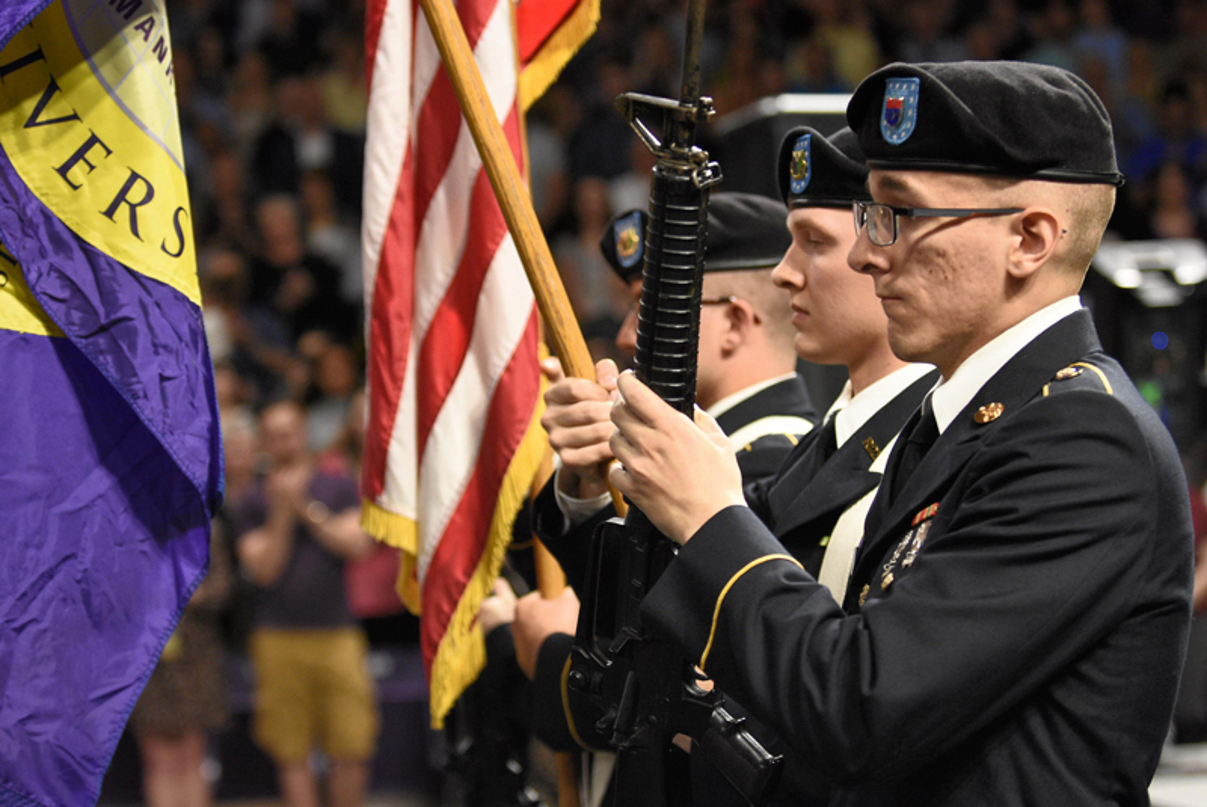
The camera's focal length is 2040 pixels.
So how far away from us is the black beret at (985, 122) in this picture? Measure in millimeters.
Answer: It's roughly 1709 mm from the lens.
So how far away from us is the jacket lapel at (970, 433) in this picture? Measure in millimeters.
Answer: It's roughly 1734 mm from the lens.
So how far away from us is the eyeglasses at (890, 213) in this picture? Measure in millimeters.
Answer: It's roughly 1757 mm from the lens.
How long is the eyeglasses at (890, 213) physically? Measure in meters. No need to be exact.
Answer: Around 0.15 m, longest side.
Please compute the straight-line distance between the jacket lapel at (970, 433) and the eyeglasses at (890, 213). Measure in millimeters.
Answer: ~202 mm
